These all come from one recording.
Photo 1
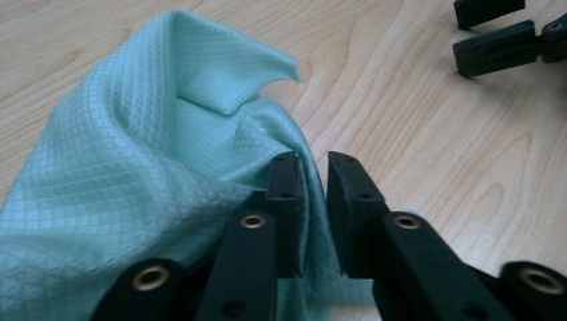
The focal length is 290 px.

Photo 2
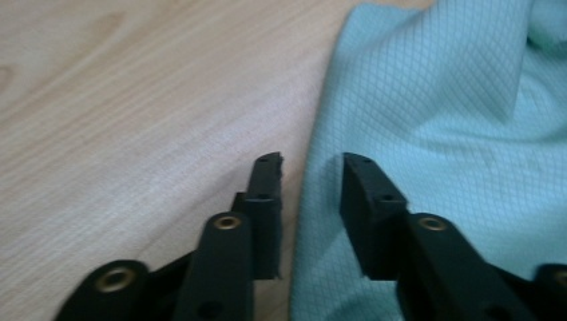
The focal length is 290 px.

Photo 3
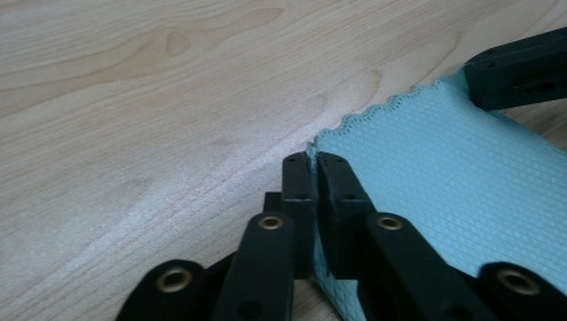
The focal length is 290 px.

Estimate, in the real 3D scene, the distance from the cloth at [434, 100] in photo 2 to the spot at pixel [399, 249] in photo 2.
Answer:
0.059 m
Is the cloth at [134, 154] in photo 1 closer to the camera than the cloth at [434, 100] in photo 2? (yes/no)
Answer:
Yes
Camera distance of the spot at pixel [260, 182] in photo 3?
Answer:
0.113 m
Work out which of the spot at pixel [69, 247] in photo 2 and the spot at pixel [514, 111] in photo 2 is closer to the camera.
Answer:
The spot at pixel [69, 247] in photo 2
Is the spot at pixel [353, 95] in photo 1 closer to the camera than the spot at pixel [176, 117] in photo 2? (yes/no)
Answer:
No
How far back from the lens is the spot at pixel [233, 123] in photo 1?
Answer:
0.143 m
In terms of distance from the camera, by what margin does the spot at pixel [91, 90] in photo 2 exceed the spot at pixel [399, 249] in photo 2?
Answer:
0.052 m
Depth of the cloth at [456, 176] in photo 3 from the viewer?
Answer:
0.107 m
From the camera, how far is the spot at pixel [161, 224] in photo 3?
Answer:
0.102 m
